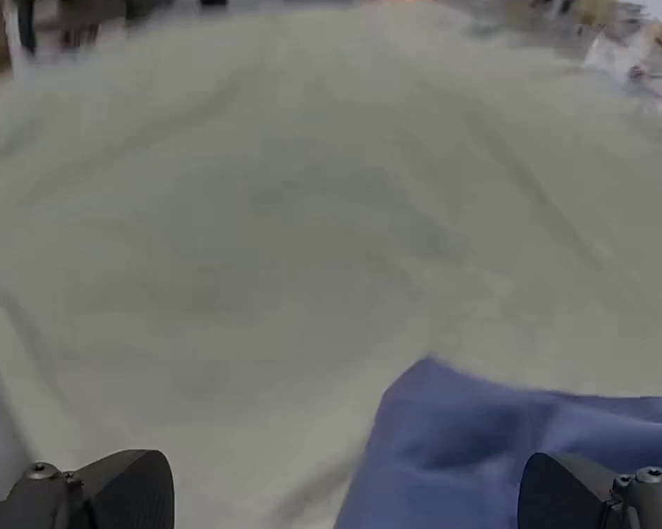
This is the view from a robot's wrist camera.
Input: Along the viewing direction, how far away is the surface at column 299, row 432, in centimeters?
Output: 17.3 cm
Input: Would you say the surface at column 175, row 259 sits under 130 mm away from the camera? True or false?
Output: false
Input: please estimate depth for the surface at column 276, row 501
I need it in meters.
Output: 0.150 m
